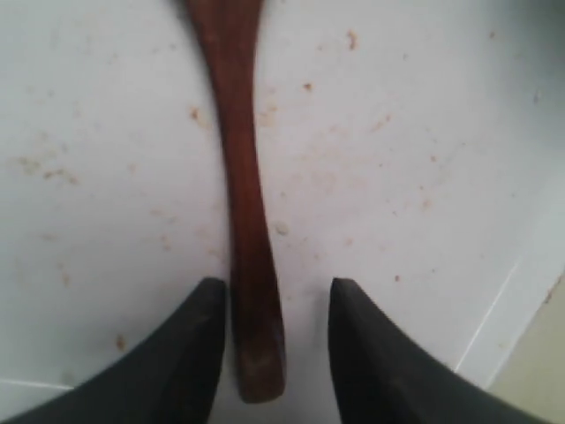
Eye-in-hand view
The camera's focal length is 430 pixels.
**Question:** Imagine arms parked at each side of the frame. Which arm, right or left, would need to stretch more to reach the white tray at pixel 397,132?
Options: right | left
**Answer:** left

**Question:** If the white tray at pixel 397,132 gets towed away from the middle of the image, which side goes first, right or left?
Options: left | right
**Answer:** right

